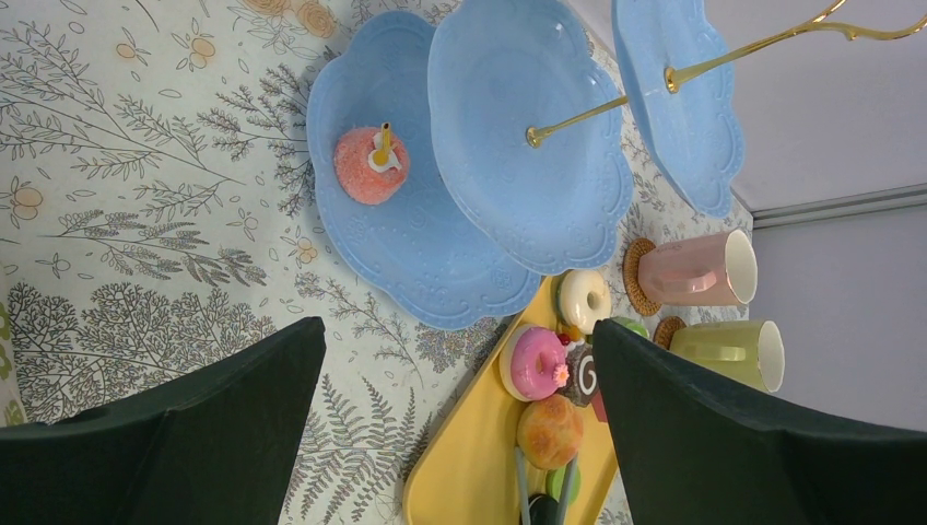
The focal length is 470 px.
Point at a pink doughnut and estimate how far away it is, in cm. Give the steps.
Pixel: (532, 360)
Edge pixels: (528, 324), (537, 400)
Apparent size = √((537 − 528)² + (400 − 324)²) = 77 px
Actual size ≈ 6.6 cm
Distance = focal length × actual size ÷ apparent size = 470 × 6.6 ÷ 77 = 40.3 cm
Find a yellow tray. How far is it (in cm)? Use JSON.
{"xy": [461, 486], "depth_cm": 38.4}
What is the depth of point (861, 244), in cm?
78.2
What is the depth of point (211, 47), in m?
0.296
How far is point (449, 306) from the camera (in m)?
0.377
